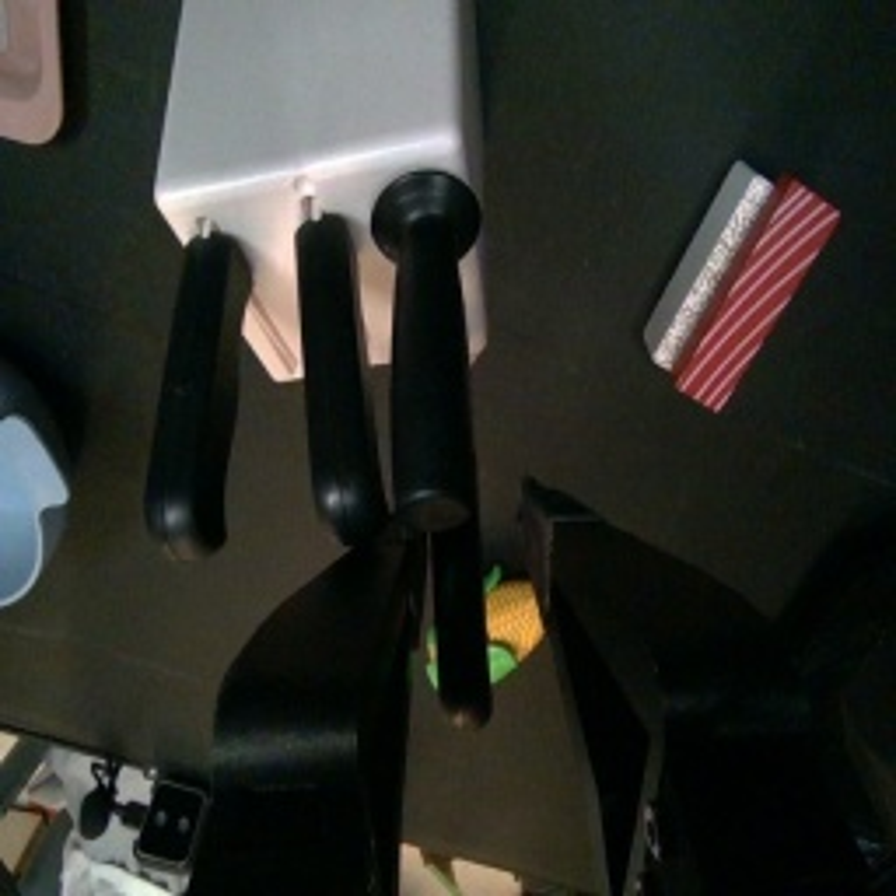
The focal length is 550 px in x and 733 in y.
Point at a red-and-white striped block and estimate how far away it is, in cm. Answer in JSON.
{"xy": [799, 222], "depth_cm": 21.2}
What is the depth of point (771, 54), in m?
0.216
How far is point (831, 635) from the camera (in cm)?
33.7
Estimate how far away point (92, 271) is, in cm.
26.8
